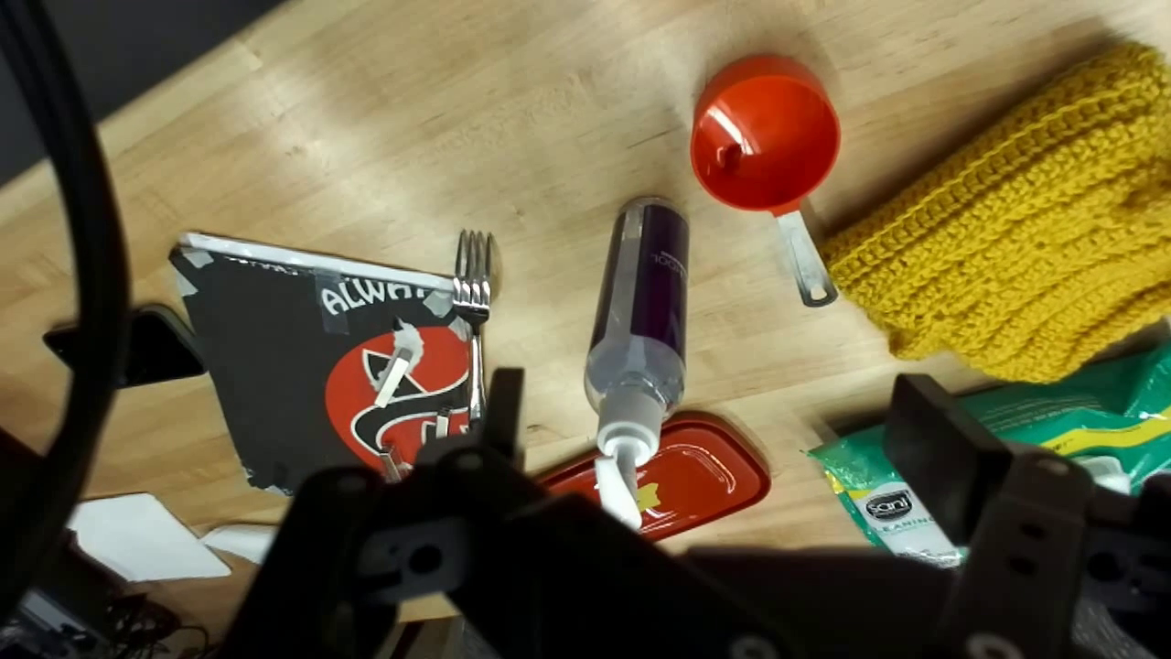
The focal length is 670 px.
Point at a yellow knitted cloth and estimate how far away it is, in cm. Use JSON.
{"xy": [1002, 268], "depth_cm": 35.3}
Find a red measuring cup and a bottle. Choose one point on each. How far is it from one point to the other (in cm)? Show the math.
Red measuring cup: pixel (766, 134), depth ≈ 36.5 cm
Bottle: pixel (636, 367), depth ≈ 29.3 cm
Offset in the image plane ≈ 14.5 cm
Depth offset = 36.5 - 29.3 = 7.2 cm
Distance = sqrt(offset in the image plane^2 + depth offset^2) = sqrt(14.5^2 + 7.2^2) = 16.2 cm
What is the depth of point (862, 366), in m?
0.463
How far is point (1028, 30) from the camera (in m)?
0.318
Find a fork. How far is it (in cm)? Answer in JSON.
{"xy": [473, 254], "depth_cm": 44.4}
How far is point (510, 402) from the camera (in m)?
0.138
